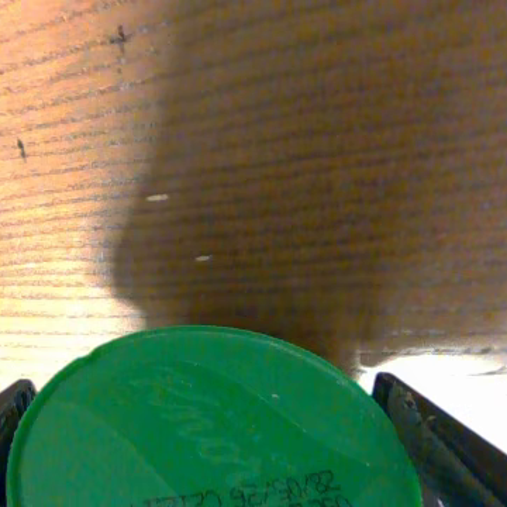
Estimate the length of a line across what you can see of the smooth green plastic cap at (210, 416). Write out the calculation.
Physical span ≈ 6.3 cm
Endpoints: (24, 416), (385, 416)
Apparent span = 385 − 24 = 361 px
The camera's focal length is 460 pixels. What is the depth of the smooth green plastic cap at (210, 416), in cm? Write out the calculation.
Depth = focal length × physical span ÷ apparent span = 460 × 6.3 ÷ 361 = 8.0 cm
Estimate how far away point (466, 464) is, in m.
0.063
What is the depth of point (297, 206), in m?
0.098
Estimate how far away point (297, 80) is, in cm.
9.1
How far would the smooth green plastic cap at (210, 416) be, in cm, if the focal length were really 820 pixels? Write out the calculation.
Depth = focal length × physical span ÷ apparent span = 820 × 6.3 ÷ 361 = 14.3 cm
